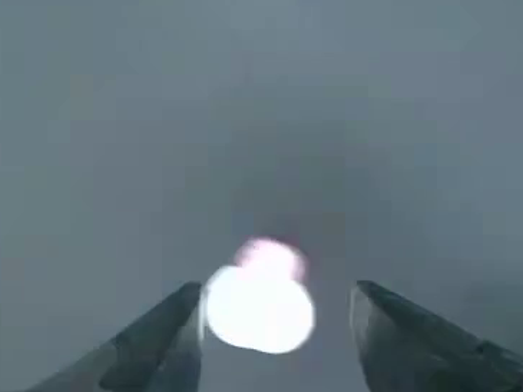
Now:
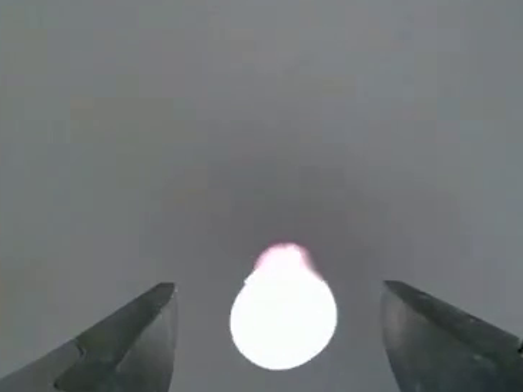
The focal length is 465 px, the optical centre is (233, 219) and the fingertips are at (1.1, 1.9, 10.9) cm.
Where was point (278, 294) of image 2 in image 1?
[258, 288]
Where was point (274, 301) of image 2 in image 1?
[257, 295]
